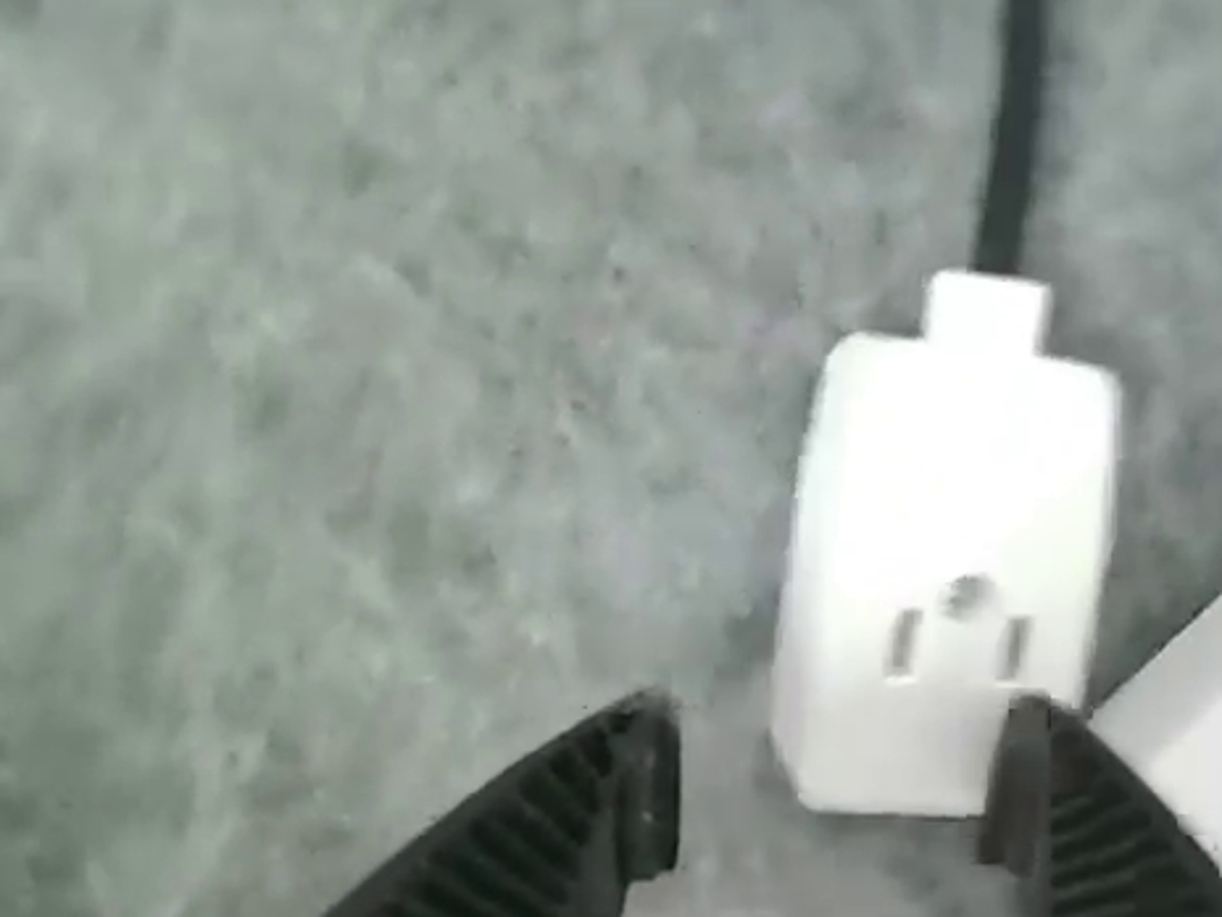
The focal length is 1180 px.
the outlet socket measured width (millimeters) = 34
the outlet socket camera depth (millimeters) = 124
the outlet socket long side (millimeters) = 58
